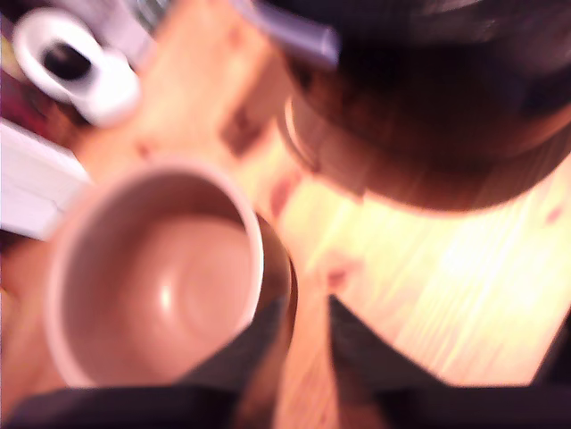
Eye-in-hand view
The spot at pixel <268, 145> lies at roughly 38.9 cm from the camera.
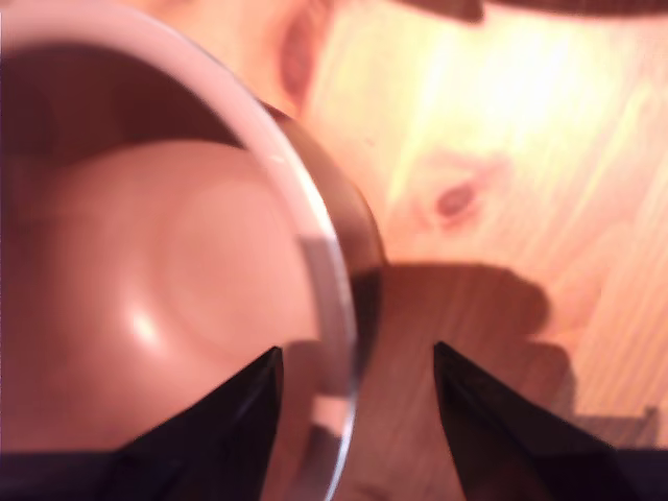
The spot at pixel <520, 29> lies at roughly 17.1 cm from the camera.
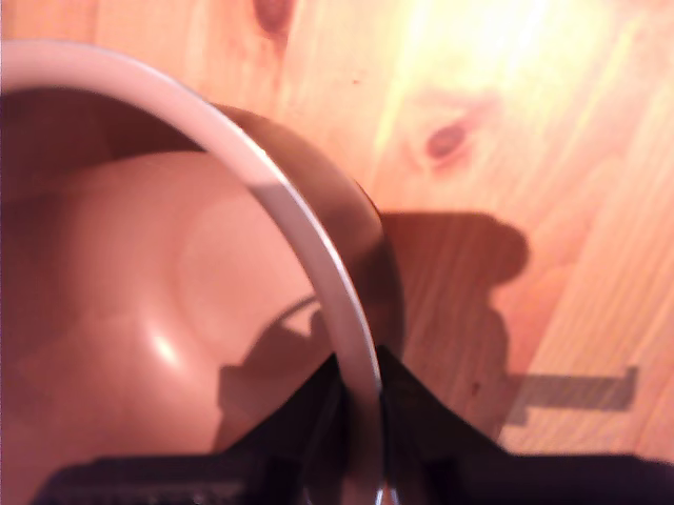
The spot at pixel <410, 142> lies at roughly 19.9 cm from the camera.
